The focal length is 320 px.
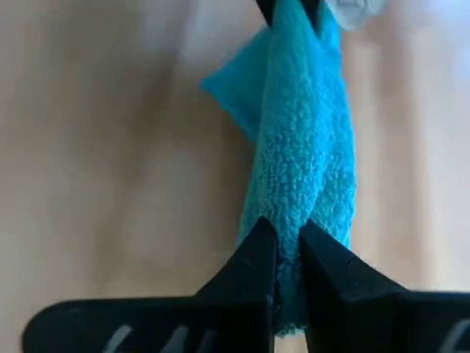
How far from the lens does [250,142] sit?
17.2 centimetres

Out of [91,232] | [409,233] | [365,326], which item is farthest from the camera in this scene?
[409,233]

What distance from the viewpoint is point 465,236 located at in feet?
0.71

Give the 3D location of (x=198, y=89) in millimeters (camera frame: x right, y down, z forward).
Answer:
(-19, -46, 170)

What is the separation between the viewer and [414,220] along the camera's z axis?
202 mm

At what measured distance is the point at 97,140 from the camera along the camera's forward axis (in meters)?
0.14

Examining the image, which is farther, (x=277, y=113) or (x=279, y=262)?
(x=277, y=113)

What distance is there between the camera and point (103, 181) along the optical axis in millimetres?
140

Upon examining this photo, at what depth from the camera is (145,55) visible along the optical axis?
0.17m

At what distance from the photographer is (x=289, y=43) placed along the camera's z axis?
0.12m

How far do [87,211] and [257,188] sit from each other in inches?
2.99

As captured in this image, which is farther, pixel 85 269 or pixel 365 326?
pixel 85 269

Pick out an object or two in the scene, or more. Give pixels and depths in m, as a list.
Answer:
- towel [302,147]: 0.102 m

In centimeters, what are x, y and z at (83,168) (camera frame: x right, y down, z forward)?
(-6.4, -0.3, 13.8)

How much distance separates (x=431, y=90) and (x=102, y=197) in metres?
0.26

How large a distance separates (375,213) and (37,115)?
0.18 metres

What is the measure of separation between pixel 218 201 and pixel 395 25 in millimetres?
223

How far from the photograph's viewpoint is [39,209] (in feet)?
0.42
